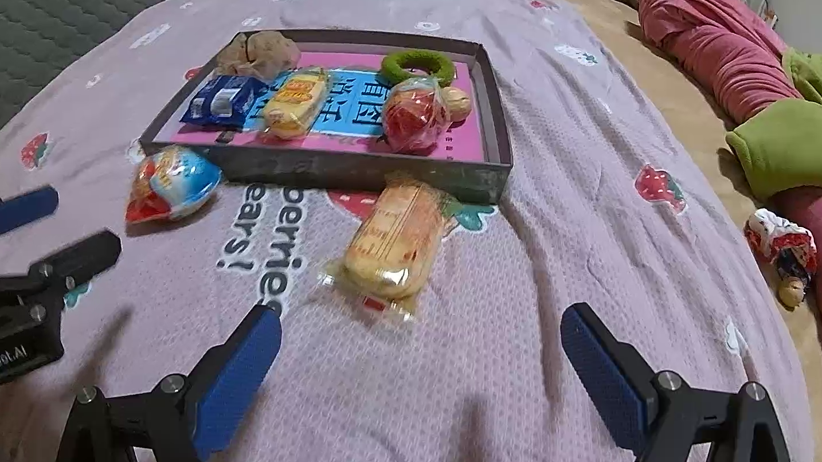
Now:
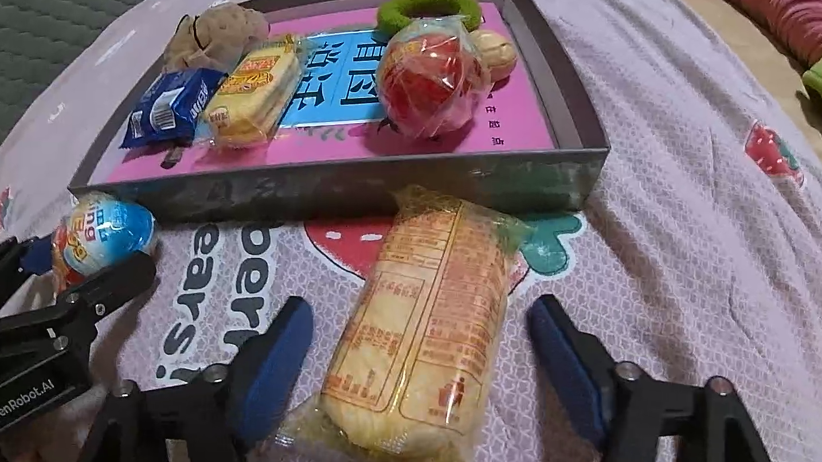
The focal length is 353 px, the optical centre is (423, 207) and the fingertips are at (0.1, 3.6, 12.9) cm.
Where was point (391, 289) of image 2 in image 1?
[384, 213]
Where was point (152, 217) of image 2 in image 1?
[220, 170]
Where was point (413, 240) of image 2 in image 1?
[396, 195]
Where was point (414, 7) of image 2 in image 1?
[408, 60]
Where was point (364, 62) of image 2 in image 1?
[369, 96]
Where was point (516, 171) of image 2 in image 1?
[457, 173]
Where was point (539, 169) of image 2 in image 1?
[469, 173]
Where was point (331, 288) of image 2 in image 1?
[342, 223]
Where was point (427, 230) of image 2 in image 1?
[403, 192]
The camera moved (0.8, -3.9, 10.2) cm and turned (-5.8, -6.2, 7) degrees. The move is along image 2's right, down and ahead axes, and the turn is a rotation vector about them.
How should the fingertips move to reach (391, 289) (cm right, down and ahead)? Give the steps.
Match in image 1: (384, 213)
Lens distortion: small
With the camera's turn undone = (384, 213) rotated by (5.8, 6.2, -7) degrees = (421, 180)
Disparity in y = 180 - 289 = -109 px
Pixels from centre = 180 - 207 = -27 px
Depth = (focal length · move down - pixels from centre · move ahead) / disparity = (353 · (-3.9) - (-27) · 10.2) / (-109) = (-1376.7 - (-275.4)) / (-109) = -1101.3 / (-109) = 10.1 cm
Right of the camera = (x - centre x) · depth / focal length = (391 - 423) · 10.1 / 353 = -0.9 cm
Down from the camera = (y - centre y) · depth / focal length = (289 - 207) · 10.1 / 353 = 2.3 cm
Offset = (right, down, depth) - fingertips = (-0.9, 2.3, 10.1) - (0.1, 3.6, 12.9) = (-1.0, -1.3, -2.8) cm
Between the fingers? no
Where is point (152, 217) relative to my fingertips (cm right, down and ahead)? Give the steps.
Match in image 1: (220, 170)
Lens distortion: too large to triangulate
Depth by eye ≈ 14.0 cm
Right of the camera ≈ -13.7 cm
Down from the camera ≈ 0.5 cm
Offset = (right, down, depth) - fingertips = (-13.7, 0.5, 14.0) - (0.1, 3.6, 12.9) = (-13.8, -3.1, 1.1) cm
Between the fingers? no
